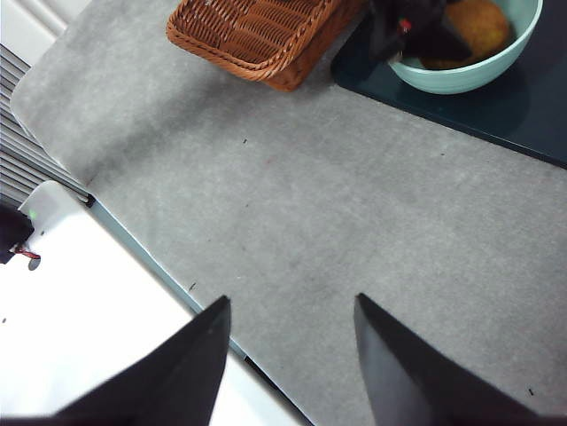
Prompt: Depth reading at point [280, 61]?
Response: 0.357 m

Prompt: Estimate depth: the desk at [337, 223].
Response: 0.341 m

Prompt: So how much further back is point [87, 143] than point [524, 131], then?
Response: 0.219 m

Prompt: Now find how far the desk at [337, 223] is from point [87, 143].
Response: 0.372 m

